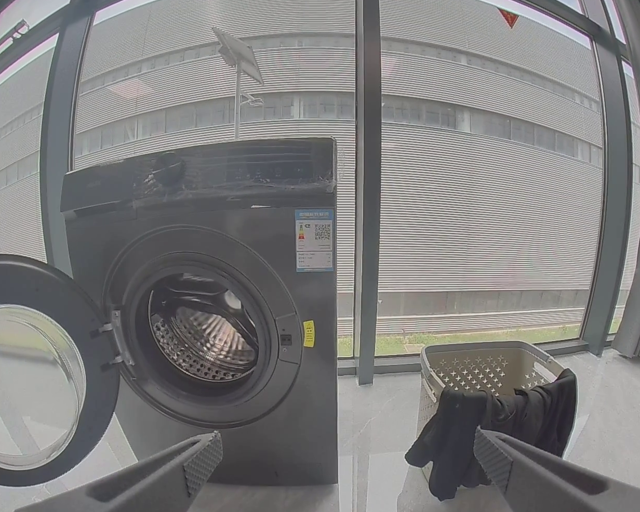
How far does the basket lie from the point of view of this shot? A rough figure will do. If something is missing from the image, reply 'unknown'.

Depth: 68 cm.

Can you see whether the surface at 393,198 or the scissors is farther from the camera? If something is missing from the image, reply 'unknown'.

unknown

Now find how far the surface at 121,293 is from the surface at 338,90. A rough figure will do.

Around 106 cm.

From the surface at 399,342, how far is the surface at 185,365? A rough figure will do.

It comes to 96 cm.

